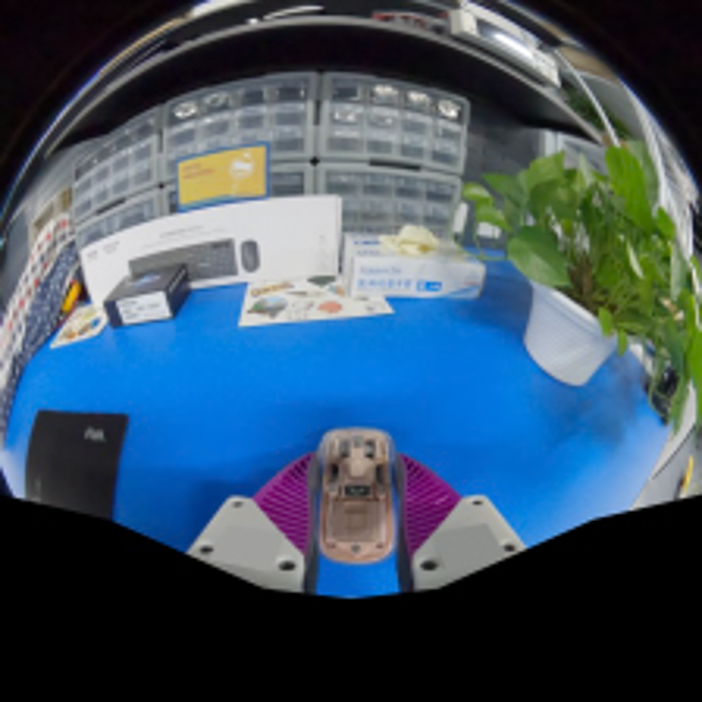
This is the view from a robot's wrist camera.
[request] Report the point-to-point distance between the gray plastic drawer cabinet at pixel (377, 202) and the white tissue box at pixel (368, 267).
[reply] 17.4 centimetres
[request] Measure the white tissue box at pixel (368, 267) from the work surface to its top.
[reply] 7.1 centimetres
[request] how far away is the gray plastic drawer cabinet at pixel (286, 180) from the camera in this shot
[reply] 39.6 centimetres
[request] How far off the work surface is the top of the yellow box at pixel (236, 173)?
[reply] 22.5 centimetres
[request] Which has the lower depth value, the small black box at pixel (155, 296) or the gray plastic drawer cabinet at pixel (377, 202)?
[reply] the small black box
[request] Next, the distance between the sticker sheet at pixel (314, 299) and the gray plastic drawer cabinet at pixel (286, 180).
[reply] 22.4 centimetres
